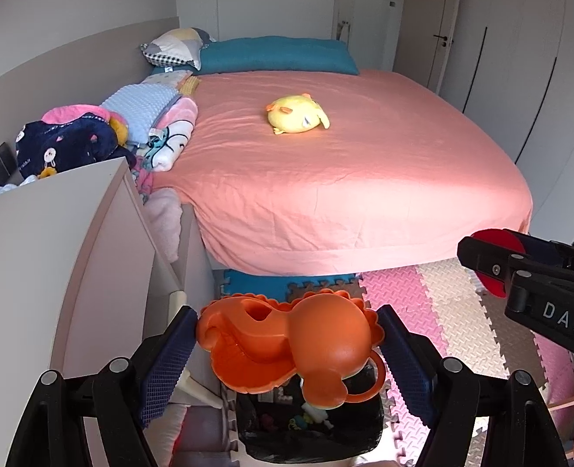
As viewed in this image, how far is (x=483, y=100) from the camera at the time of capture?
1.581 meters

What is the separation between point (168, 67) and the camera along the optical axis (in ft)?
4.534

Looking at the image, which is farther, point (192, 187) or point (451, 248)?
point (451, 248)

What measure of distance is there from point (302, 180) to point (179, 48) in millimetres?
1350

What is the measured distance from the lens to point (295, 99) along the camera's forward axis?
883 millimetres

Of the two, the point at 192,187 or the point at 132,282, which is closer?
the point at 132,282

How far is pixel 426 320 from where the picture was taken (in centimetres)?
92.5

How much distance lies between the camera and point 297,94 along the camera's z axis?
47.50 inches

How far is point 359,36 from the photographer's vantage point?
3.114 metres

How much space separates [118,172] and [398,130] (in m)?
1.033

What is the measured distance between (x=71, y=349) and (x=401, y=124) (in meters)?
1.247

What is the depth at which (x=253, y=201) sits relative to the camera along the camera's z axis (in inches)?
29.08

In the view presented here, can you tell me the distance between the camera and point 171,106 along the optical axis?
86.9 centimetres

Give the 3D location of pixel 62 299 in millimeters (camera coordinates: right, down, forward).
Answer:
(-188, 52, 163)

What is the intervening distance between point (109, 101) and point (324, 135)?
802mm

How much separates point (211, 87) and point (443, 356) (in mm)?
1681

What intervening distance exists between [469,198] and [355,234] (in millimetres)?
469

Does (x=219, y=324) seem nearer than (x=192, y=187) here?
Yes

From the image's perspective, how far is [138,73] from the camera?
48.19 inches

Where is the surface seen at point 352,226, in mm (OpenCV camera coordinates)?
(209, -22, 846)

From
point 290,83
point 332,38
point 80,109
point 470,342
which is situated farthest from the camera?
point 332,38

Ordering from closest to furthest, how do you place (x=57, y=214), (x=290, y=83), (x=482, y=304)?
(x=57, y=214), (x=482, y=304), (x=290, y=83)

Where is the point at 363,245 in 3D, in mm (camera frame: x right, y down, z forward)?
(265, 39, 911)
